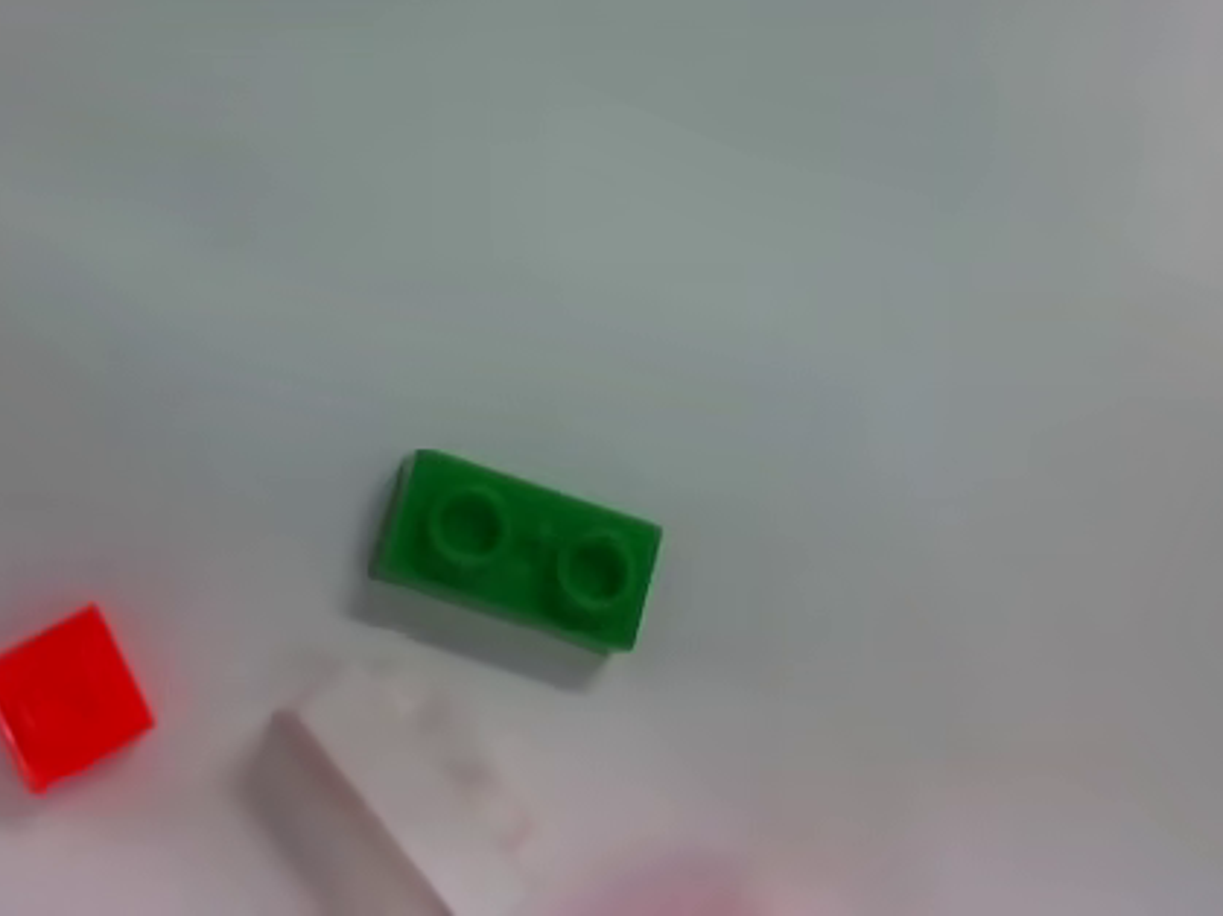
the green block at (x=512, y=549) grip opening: 15 millimeters
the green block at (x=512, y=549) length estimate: 32 millimeters
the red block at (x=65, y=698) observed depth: 199 millimeters
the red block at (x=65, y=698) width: 15 millimeters
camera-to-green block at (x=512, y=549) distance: 210 millimeters
